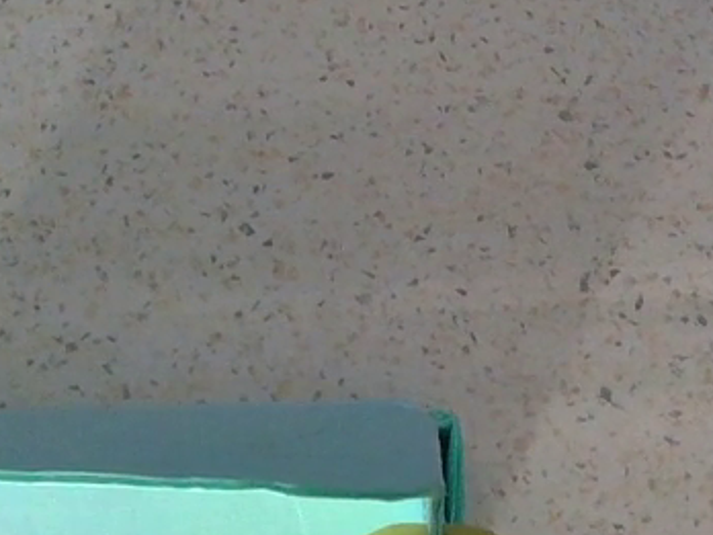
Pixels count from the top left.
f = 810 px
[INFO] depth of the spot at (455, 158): 0.238m
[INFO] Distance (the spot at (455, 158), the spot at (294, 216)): 0.051m
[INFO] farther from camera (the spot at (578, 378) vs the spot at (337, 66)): the spot at (337, 66)
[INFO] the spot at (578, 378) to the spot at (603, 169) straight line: 0.063m
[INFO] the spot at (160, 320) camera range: 0.232m
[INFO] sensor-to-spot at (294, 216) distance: 0.237m
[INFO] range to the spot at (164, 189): 0.243m
